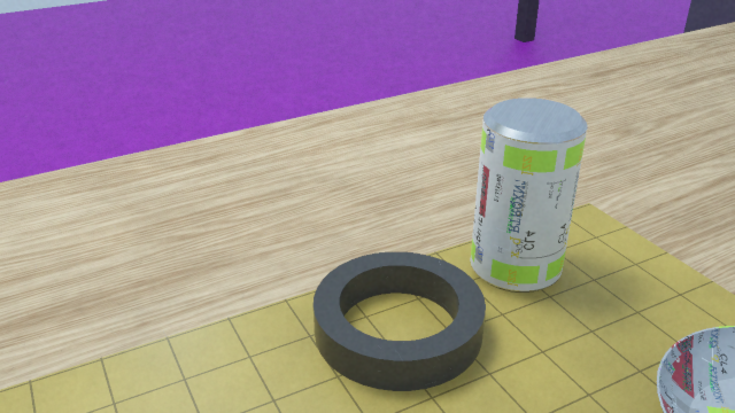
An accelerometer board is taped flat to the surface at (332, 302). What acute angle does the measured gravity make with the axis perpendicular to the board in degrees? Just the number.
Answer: 0
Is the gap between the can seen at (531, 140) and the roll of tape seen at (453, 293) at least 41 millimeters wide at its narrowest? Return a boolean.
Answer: false
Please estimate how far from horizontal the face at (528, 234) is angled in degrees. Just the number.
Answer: 90
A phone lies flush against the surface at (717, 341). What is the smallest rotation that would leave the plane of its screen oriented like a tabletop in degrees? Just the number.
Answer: 53
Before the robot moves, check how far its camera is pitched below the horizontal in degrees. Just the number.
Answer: 31
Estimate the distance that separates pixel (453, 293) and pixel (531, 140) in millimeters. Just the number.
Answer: 110
